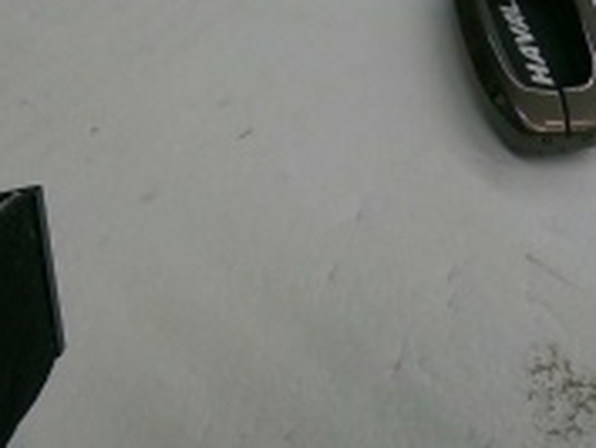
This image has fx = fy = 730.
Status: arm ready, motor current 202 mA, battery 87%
[request] What's the camera's distance to the fob at (533, 42), in centimeters?
[reply] about 20.1 centimeters
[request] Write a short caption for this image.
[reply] HAVAL key fob on a pale surface
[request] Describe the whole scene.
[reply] A pale grey, scuffed surface fills most of the view, with a patch of dark speckles near the bottom right. A dark key fob with a bronze-toned trim and HAVAL lettering is partly cut off at the top right. A black angular shape, probably part of the gripper, juts in from the left edge.
[request] Can you tell if pixel (388, 271) is more than 25 centimeters away from the camera? True or false?
[reply] false
[request] How far from the camera would you say pixel (584, 237) is, in centimeters?
[reply] about 17.7 centimeters
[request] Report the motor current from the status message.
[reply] 202 mA
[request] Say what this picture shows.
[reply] A dark HAVAL key fob lies at the top right of a pale, marked surface, with a black angular piece at the left edge.
